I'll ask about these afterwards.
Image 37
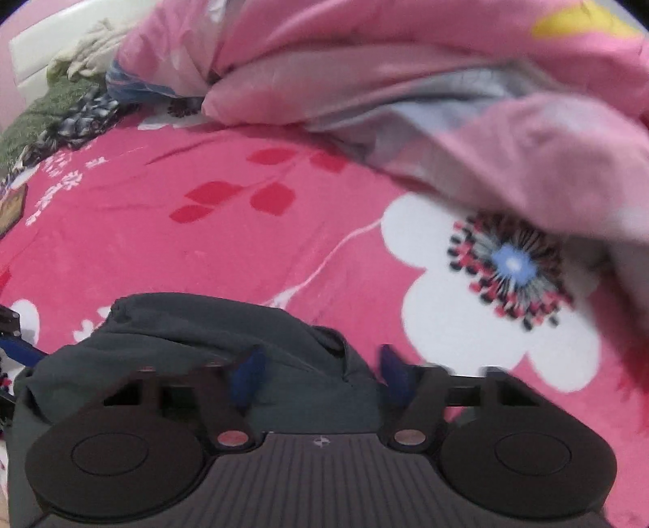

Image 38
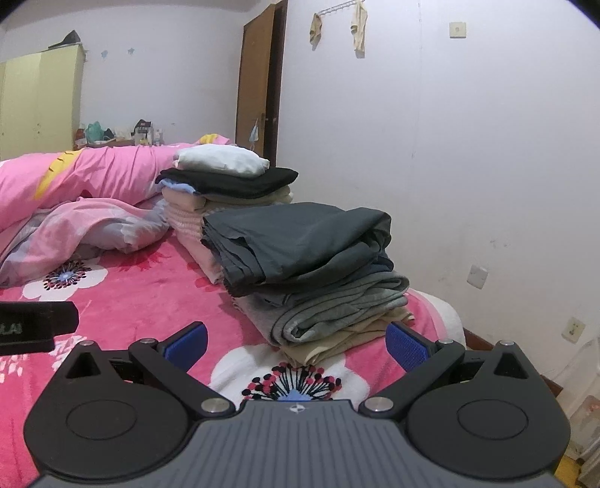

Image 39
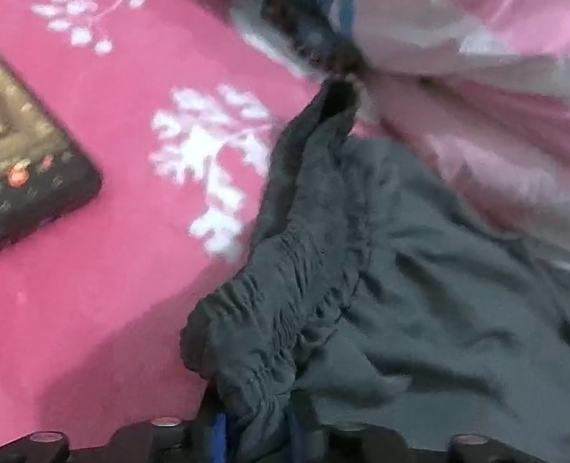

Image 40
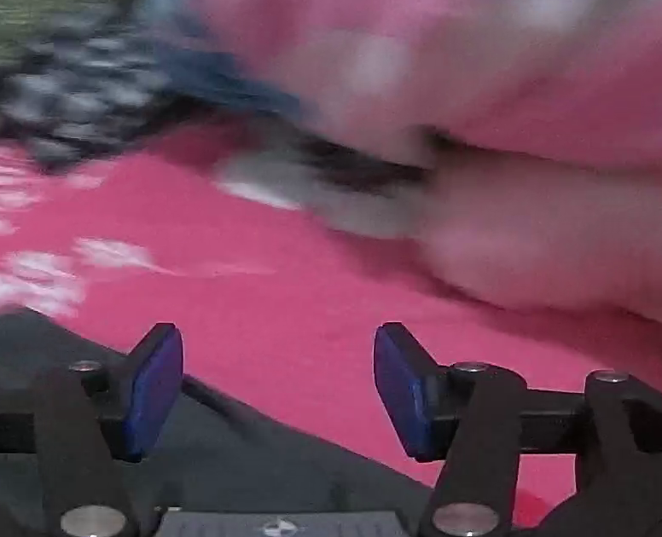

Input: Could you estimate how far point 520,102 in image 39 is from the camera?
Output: 46.1 centimeters
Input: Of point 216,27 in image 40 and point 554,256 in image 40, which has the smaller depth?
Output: point 554,256 in image 40
